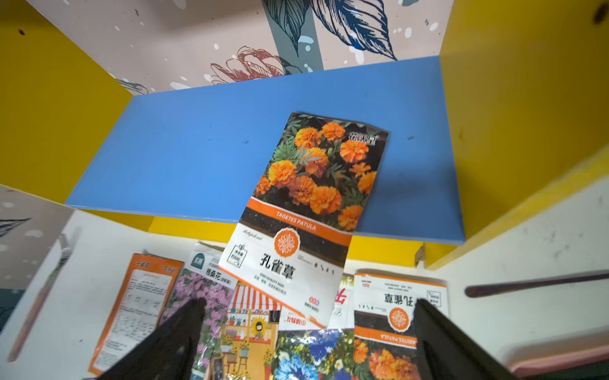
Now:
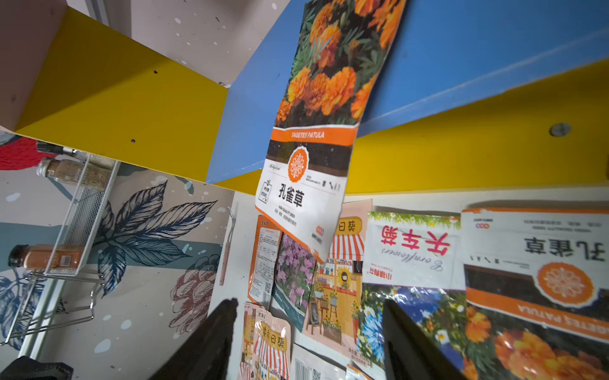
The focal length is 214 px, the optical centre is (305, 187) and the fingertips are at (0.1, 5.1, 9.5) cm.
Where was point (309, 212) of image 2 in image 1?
[301, 285]
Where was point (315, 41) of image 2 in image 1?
[302, 148]
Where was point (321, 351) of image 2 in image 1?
out of view
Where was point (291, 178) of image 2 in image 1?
[278, 252]
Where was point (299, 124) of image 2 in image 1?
[284, 206]
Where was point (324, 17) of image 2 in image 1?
[312, 137]
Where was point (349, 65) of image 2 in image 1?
[335, 187]
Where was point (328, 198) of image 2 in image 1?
[322, 278]
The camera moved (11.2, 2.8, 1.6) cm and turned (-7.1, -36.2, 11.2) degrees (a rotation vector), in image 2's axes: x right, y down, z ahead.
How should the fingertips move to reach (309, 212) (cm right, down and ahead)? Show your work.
Same point in image 1: (301, 285)
Lens distortion: small
With the camera's turn undone = (301, 285) rotated by (7.1, 36.2, -11.2) degrees = (473, 257)
Parallax in x = 473 - 309 = 164 px
Pixels from centre = 473 - 305 = 168 px
Depth = (focal length × move right - pixels from centre × move ahead) / parallax = (214 × 11.2 - 168 × 1.6) / 164 = (2396.8 - 268.8) / 164 = 2128 / 164 = 13.0 cm
Right of the camera = (x - centre x) × depth / focal length = (309 - 305) × 13.0 / 214 = 0.2 cm
Down from the camera = (y - centre y) × depth / focal length = (212 - 187) × 13.0 / 214 = 1.5 cm
Offset = (right, down, depth) - fingertips = (0.2, 1.5, 13.0) - (0.1, 5.1, 9.5) = (0.1, -3.6, 3.5) cm
Between the fingers? no
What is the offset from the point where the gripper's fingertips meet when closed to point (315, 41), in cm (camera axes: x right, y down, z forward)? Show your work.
Same point in image 1: (302, 148)
Lens distortion: small
With the camera's turn undone = (302, 148) rotated by (7.1, 36.2, -11.2) degrees = (445, 93)
Parallax in x = 445 - 315 = 130 px
Pixels from centre = 445 - 305 = 140 px
Depth = (focal length × move right - pixels from centre × move ahead) / parallax = (214 × 11.2 - 140 × 1.6) / 130 = (2396.8 - 224) / 130 = 2172.8 / 130 = 16.7 cm
Right of the camera ≈ 0.8 cm
Down from the camera ≈ -10.6 cm
Offset = (right, down, depth) - fingertips = (0.8, -10.6, 16.7) - (0.1, 5.1, 9.5) = (0.7, -15.7, 7.2) cm
Between the fingers? no
